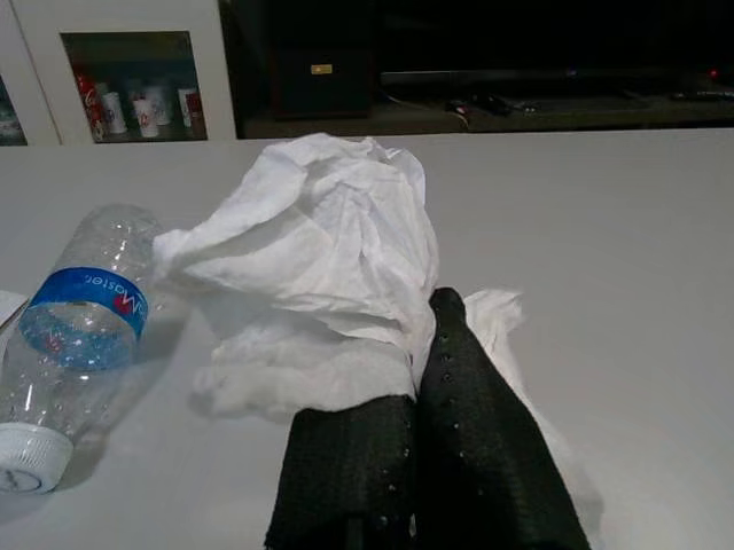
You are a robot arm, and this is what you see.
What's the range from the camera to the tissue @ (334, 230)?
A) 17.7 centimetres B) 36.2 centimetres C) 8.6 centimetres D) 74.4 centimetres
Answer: C
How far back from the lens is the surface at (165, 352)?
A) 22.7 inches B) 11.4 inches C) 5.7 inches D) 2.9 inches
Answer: B
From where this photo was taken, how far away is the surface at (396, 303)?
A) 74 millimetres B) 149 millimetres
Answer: A
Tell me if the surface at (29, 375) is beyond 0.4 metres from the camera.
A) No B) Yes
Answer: A
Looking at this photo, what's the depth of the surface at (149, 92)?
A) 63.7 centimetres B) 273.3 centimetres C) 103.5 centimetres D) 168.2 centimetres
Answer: C
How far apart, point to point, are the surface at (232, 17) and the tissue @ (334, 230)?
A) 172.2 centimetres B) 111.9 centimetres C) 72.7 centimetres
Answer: B
